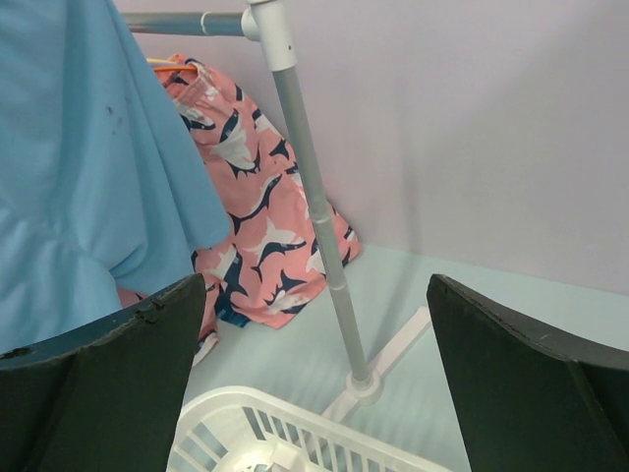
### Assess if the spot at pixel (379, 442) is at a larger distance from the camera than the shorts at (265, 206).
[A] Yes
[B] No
[B]

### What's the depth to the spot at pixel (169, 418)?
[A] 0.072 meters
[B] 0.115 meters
[B]

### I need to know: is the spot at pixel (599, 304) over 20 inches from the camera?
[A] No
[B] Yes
[B]

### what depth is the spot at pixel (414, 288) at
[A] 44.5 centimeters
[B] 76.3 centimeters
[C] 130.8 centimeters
[B]

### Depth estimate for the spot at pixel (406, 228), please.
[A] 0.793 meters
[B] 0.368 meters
[A]

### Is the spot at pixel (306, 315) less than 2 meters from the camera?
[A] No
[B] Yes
[B]

